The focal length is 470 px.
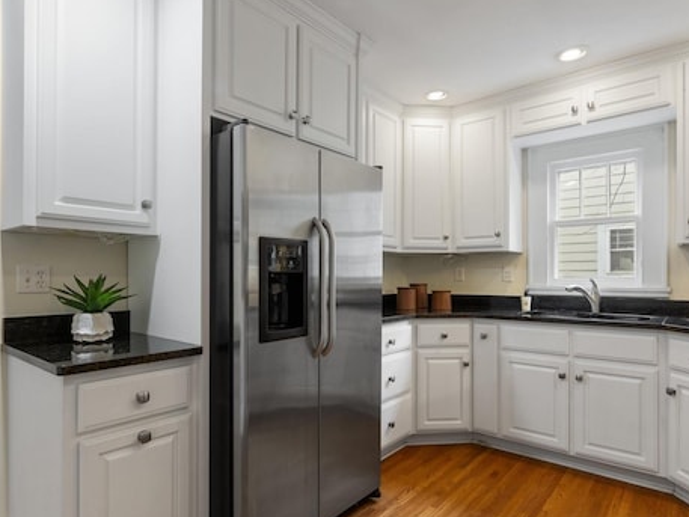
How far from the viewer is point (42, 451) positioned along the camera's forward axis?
1535mm

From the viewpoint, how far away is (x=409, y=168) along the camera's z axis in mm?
3537

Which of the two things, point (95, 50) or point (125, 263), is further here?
point (125, 263)

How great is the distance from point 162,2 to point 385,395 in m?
2.31

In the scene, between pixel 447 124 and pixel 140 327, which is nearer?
pixel 140 327

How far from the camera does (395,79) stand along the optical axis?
3.16 m

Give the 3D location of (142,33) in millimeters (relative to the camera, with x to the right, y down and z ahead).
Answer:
(-831, -923, 1969)

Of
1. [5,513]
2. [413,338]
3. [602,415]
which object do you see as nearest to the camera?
[5,513]

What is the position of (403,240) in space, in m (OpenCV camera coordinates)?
(0.44, -0.13, 3.49)

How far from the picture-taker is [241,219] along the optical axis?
5.65ft

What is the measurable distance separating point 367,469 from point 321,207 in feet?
4.31

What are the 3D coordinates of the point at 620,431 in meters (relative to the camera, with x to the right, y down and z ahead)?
(1.52, 0.96, 2.57)

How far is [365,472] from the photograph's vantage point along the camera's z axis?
230 cm

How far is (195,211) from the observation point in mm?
1808

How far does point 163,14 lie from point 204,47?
355 millimetres

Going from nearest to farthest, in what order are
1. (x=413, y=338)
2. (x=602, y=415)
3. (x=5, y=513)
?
(x=5, y=513) → (x=602, y=415) → (x=413, y=338)

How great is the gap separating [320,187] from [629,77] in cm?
210

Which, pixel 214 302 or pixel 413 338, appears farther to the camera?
pixel 413 338

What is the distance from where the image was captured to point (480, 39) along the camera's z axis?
105 inches

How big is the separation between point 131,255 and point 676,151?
3099mm

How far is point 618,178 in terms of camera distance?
319 centimetres

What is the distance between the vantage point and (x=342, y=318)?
2172 mm

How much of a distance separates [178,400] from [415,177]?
7.99 ft
